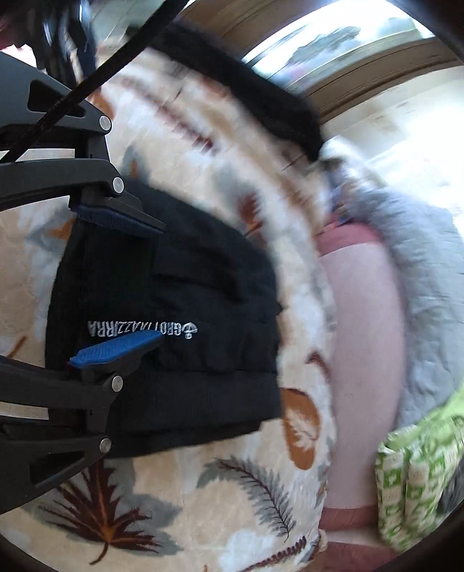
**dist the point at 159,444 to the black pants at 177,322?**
roughly 8.2 centimeters

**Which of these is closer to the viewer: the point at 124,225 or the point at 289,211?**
It's the point at 124,225.

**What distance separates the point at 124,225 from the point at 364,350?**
Roughly 45.9 centimeters.

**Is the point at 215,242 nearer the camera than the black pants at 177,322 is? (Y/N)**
N

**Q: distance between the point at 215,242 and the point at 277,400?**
approx 13.4 centimeters

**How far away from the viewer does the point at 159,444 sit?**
It's 10.7 centimeters away.

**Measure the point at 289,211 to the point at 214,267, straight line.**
Somewhere around 34.2 centimeters.

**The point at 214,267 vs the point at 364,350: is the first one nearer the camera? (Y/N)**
Y

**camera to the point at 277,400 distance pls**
15.2 centimeters.

